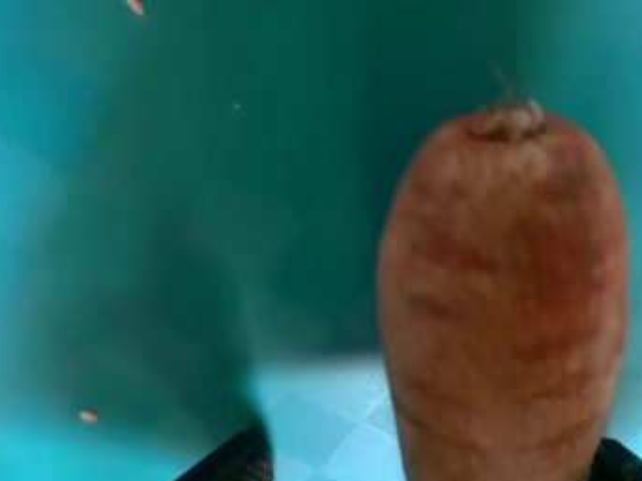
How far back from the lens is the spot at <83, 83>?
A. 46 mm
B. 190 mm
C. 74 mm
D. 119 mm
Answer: C. 74 mm
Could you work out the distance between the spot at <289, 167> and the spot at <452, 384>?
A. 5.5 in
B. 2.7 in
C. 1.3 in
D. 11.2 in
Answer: C. 1.3 in
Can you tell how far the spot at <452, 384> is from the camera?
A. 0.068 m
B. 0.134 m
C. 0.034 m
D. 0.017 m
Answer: A. 0.068 m
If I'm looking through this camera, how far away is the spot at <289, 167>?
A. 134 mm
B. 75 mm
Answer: B. 75 mm
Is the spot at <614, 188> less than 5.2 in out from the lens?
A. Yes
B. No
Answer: A. Yes
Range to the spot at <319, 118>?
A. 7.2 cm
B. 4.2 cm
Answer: A. 7.2 cm
